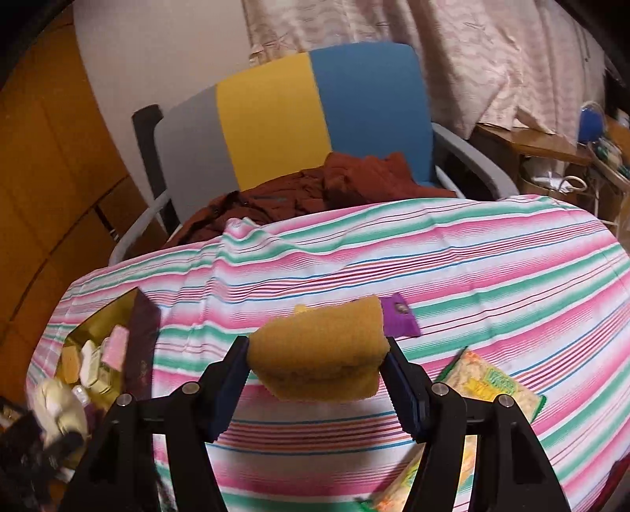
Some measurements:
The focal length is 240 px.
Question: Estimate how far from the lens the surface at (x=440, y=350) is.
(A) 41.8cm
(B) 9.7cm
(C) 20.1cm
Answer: C

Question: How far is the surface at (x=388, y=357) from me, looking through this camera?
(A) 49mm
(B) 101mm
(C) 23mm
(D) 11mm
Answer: B

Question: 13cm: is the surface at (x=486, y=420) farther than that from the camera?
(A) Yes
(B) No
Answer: B

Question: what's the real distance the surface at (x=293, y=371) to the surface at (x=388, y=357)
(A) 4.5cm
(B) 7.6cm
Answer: A

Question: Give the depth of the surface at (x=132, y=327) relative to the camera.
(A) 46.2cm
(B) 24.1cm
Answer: B

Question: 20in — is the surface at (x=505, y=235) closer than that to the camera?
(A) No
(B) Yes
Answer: B

